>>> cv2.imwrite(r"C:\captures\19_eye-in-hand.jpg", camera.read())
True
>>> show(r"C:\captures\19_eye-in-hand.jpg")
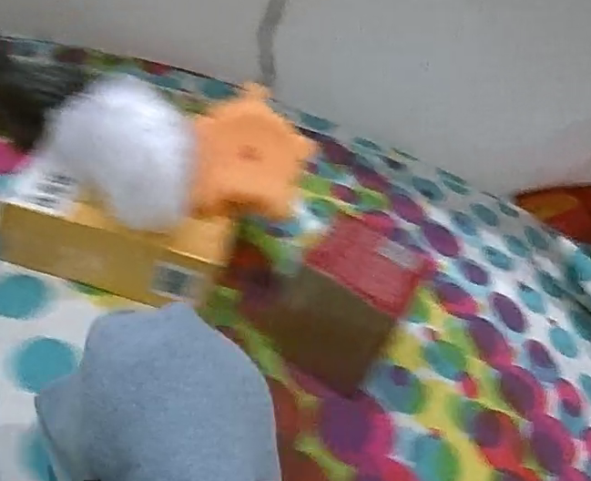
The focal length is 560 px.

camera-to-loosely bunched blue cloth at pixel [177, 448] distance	9.3 centimeters
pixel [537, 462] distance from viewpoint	21.6 centimeters
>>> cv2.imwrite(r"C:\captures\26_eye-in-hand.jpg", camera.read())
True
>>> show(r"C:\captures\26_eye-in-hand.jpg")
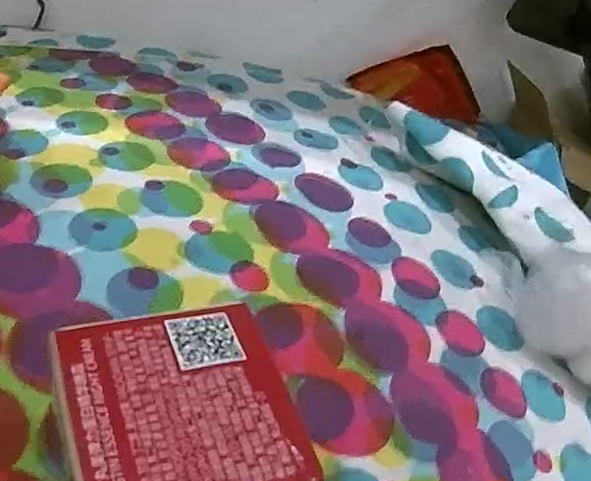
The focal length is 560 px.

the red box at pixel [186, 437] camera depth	9.0 centimeters
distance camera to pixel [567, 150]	35.4 centimeters
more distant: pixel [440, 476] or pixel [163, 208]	pixel [163, 208]
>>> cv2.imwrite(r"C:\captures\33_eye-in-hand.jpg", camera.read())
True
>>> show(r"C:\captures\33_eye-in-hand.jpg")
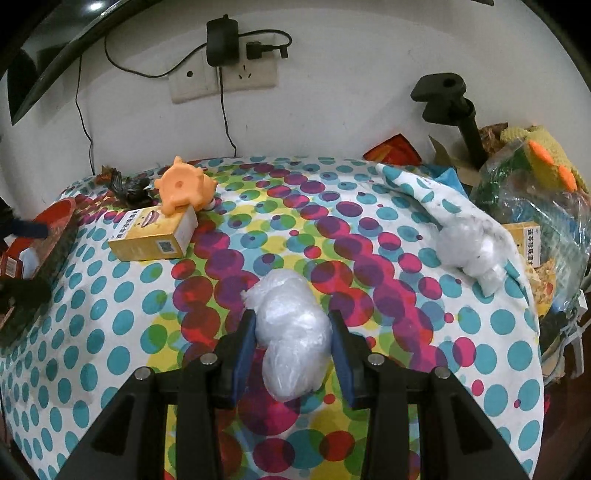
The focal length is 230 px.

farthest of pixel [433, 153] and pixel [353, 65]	pixel [433, 153]
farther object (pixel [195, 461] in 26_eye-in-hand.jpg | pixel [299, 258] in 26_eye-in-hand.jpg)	pixel [299, 258] in 26_eye-in-hand.jpg
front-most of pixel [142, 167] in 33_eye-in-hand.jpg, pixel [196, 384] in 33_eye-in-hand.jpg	pixel [196, 384] in 33_eye-in-hand.jpg
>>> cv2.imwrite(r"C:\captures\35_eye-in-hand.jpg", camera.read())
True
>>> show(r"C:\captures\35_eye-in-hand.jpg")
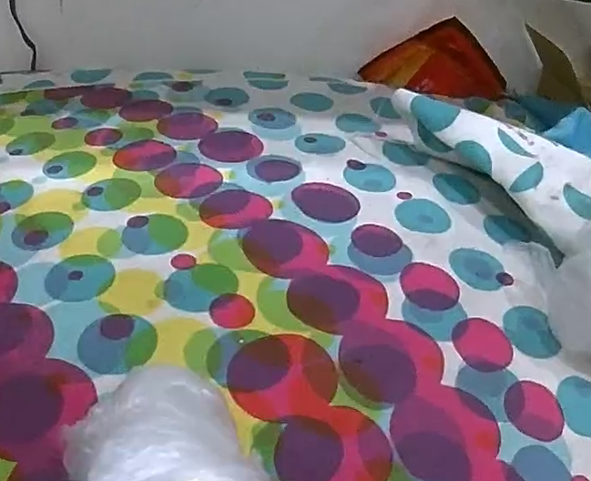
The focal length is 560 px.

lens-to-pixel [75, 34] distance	34.6 centimeters
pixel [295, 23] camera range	38.0 centimeters
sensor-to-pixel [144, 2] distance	34.6 centimeters
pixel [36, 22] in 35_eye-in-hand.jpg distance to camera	33.2 centimeters
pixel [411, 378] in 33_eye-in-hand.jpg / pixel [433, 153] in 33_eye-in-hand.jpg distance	25.1 centimeters
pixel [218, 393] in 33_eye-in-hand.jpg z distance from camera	6.6 centimeters
